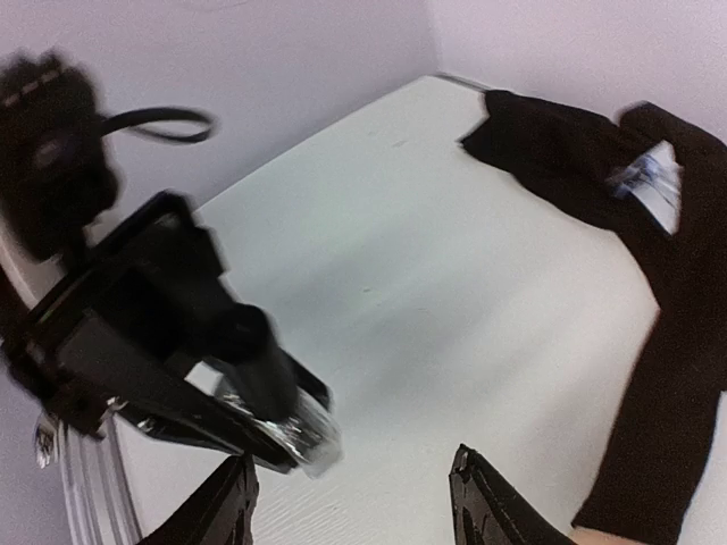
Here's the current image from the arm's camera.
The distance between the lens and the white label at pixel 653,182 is 312 mm.
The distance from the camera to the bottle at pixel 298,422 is 100 mm.
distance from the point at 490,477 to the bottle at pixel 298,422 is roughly 52 mm
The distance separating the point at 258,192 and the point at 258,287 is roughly 192 mm.
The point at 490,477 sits 76 mm from the camera.
